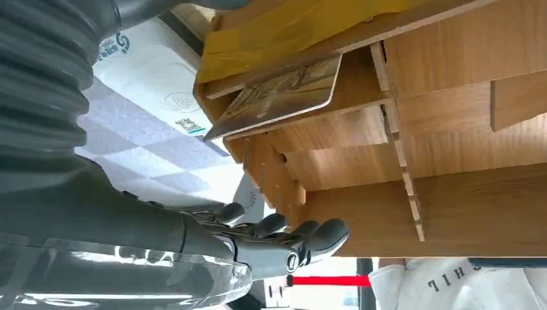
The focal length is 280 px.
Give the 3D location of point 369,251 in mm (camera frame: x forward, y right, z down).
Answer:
(224, 77, 76)

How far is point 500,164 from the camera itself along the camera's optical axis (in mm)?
203

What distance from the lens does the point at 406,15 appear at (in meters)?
0.115

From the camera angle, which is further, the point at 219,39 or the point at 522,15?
the point at 219,39

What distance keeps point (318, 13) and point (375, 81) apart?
1.78 inches

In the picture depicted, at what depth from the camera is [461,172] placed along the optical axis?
8.52 inches

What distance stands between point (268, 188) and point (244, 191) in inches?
49.51

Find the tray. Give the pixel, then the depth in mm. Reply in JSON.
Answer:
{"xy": [451, 57], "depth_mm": 136}

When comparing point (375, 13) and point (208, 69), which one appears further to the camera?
point (208, 69)

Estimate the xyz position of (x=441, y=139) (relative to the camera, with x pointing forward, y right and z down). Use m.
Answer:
(0.198, 0.120, -0.012)

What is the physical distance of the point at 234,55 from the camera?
163mm

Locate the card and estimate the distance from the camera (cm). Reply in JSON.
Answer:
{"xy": [277, 97], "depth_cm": 11.6}

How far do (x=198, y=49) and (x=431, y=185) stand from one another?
0.209m

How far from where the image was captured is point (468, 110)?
0.165m

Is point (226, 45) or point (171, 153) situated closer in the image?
point (226, 45)

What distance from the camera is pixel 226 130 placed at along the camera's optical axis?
0.369 feet

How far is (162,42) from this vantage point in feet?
0.605

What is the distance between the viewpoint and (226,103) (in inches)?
7.00

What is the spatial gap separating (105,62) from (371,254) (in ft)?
0.814
